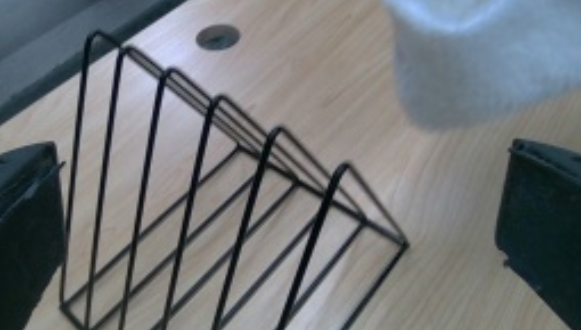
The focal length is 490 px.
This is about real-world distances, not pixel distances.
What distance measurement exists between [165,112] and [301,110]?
12.9 centimetres

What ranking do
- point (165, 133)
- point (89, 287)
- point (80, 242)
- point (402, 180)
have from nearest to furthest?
point (89, 287)
point (80, 242)
point (402, 180)
point (165, 133)

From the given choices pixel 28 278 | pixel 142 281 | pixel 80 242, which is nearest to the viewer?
pixel 28 278

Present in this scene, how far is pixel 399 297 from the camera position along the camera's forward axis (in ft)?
1.12

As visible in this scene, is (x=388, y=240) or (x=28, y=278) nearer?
(x=28, y=278)

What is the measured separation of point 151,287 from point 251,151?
142mm

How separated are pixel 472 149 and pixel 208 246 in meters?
0.23

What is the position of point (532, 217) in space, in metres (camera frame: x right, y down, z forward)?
(0.041, 0.009, 0.091)

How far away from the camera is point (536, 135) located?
1.427 ft

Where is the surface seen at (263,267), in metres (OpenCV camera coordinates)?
(-0.021, 0.072, 0.356)

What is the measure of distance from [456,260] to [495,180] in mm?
82

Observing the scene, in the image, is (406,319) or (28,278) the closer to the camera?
(28,278)

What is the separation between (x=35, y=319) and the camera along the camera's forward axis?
12.85 inches

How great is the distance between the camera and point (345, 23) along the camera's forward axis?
1.783 ft

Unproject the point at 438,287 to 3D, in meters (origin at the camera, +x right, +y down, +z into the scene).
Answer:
(0.096, 0.081, 0.347)

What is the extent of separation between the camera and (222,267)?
0.35 meters

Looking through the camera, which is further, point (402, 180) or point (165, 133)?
point (165, 133)

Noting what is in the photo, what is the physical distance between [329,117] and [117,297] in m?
0.24

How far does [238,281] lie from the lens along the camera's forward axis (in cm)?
34.8

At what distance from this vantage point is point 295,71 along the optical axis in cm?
49.4

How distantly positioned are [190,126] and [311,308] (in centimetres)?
19.9

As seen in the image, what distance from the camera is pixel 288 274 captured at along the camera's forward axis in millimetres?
353

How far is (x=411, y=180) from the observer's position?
0.41 m
